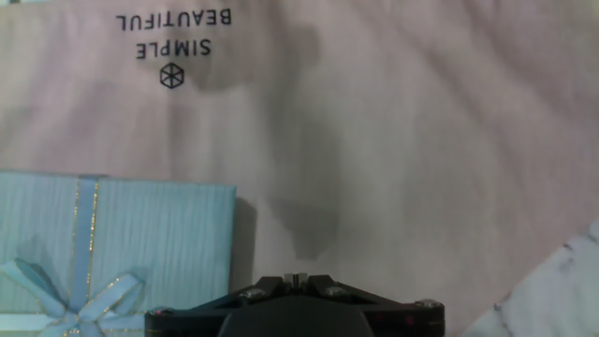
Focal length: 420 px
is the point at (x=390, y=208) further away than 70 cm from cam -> nope
